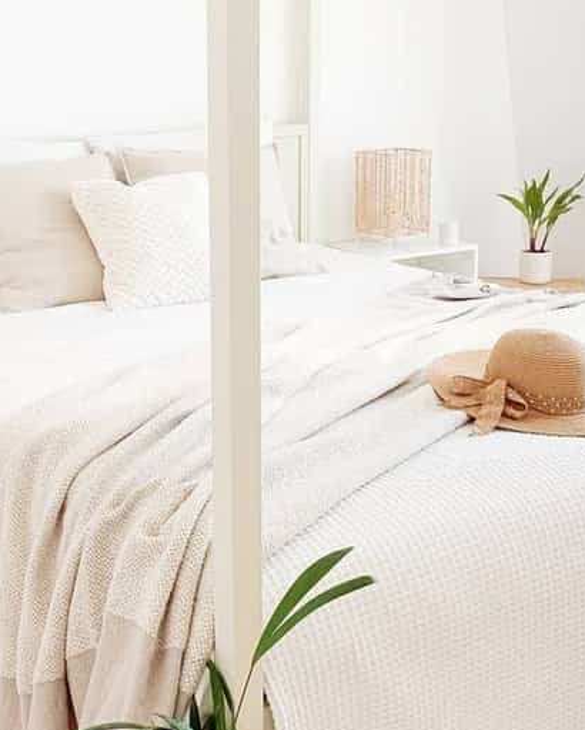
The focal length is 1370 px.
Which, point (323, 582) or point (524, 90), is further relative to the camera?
point (524, 90)

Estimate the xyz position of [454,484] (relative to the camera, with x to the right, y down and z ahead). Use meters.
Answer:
(0.26, 0.19, 2.22)

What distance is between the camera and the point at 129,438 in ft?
7.70

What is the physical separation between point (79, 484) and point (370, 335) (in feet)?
3.30

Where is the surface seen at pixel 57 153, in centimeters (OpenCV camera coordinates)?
(-66, -60, 383)

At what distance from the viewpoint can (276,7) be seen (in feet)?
14.5

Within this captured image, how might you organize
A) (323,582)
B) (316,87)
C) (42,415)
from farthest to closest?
1. (316,87)
2. (42,415)
3. (323,582)

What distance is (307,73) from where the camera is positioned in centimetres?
447

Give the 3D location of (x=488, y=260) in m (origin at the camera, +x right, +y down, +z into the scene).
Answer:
(0.72, -0.39, 5.08)

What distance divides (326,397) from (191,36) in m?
2.08

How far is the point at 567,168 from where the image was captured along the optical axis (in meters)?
4.92

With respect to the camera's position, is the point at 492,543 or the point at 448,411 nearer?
the point at 492,543

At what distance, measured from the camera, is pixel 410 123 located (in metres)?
4.83

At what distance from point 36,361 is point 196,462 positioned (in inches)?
31.2

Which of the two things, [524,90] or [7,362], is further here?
[524,90]

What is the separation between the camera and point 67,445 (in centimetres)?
237

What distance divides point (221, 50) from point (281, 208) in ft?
8.10

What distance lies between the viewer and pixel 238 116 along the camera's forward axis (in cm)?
174

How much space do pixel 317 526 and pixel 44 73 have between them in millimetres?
2321

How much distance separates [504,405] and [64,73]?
2.05 m

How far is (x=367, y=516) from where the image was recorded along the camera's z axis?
2.11 m

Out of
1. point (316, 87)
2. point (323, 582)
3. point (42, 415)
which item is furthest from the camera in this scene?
point (316, 87)

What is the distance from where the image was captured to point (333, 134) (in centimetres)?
463
